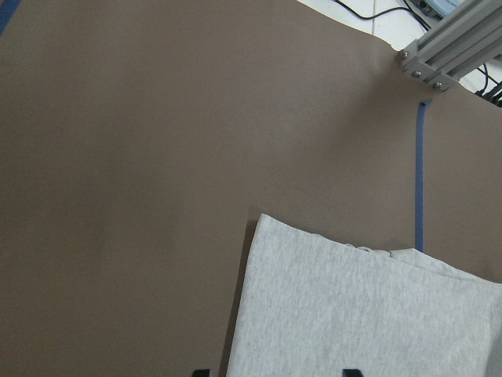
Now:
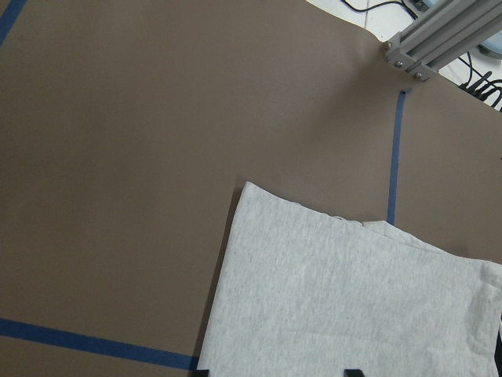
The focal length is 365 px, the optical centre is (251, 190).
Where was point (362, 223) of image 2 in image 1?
[390, 252]
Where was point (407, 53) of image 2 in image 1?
[426, 61]
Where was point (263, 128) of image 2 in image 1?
[277, 151]
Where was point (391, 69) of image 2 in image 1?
[408, 79]
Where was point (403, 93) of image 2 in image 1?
[423, 104]
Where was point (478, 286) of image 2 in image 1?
out of view
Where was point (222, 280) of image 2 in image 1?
[239, 332]
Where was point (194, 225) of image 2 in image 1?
[204, 267]
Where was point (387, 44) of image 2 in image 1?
[403, 53]
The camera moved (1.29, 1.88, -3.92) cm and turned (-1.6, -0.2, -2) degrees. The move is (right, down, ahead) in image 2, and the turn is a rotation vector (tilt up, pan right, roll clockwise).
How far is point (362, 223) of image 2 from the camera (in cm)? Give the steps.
Match in image 1: (390, 252)
Lens distortion: small
With the camera's turn undone = (390, 252) rotated by (1.6, 0.2, 2) degrees = (389, 246)
Parallax in x = 389 - 362 = 27 px
Pixels from centre = 389 - 251 = 138 px
Depth = (focal length * move right - pixels from centre * move ahead) / parallax = (365 * 1.29 - 138 * (-3.92)) / 27 = (470.85 - (-540.96)) / 27 = 1011.81 / 27 = 37.5 cm
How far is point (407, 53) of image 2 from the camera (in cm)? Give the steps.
Match in image 1: (426, 61)
Lens distortion: small
With the camera's turn undone = (426, 61) rotated by (1.6, 0.2, 2) degrees = (434, 56)
Parallax in x = 434 - 407 = 27 px
Pixels from centre = 434 - 251 = 183 px
Depth = (focal length * move right - pixels from centre * move ahead) / parallax = (365 * 1.29 - 183 * (-3.92)) / 27 = (470.85 - (-717.36)) / 27 = 1188.21 / 27 = 44.0 cm
